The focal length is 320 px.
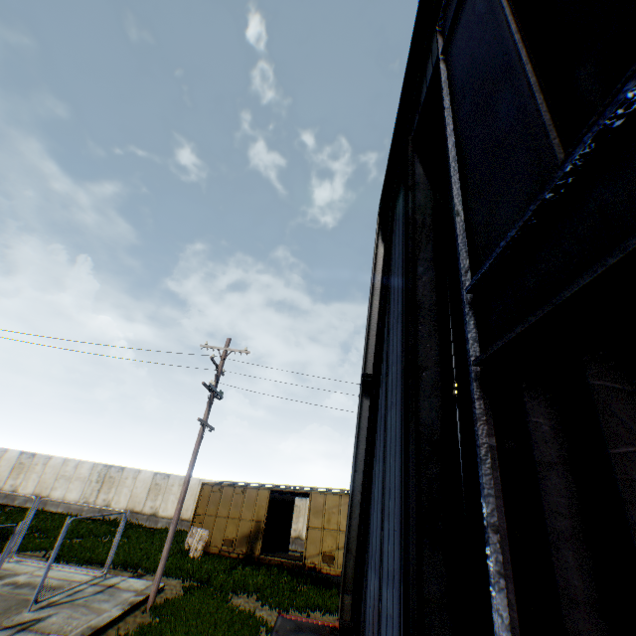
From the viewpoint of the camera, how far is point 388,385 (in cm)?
662

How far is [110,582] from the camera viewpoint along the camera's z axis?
11516 millimetres

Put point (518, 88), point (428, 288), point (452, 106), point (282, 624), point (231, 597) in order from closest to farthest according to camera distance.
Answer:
point (518, 88), point (452, 106), point (428, 288), point (282, 624), point (231, 597)

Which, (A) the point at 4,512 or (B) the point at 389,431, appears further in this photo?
(A) the point at 4,512

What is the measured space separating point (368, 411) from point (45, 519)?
24588mm

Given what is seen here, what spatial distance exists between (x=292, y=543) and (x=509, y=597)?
1042 inches

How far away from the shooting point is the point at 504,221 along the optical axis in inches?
97.6

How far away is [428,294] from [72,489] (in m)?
31.5

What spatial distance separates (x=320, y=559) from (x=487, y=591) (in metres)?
15.4

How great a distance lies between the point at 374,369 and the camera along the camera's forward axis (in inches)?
317

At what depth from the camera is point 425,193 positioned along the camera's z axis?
21.0ft

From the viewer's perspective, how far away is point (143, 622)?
8906 mm

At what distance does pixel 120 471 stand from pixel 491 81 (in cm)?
3169

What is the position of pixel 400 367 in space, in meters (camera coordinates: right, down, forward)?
(1.50, 0.89, 5.74)

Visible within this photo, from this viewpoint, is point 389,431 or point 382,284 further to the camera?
point 382,284

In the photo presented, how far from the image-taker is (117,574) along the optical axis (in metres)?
13.0

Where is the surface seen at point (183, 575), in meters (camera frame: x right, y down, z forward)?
(-5.65, 10.83, 13.35)

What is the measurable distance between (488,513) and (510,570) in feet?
0.96

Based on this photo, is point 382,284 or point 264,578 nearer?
point 382,284

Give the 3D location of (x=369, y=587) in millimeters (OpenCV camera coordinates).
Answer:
(947, 4995, 5887)

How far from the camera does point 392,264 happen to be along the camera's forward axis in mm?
8047

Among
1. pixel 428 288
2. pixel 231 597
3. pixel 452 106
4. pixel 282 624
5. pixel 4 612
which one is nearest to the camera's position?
pixel 452 106

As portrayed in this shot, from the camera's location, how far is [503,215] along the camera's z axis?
8.22 feet
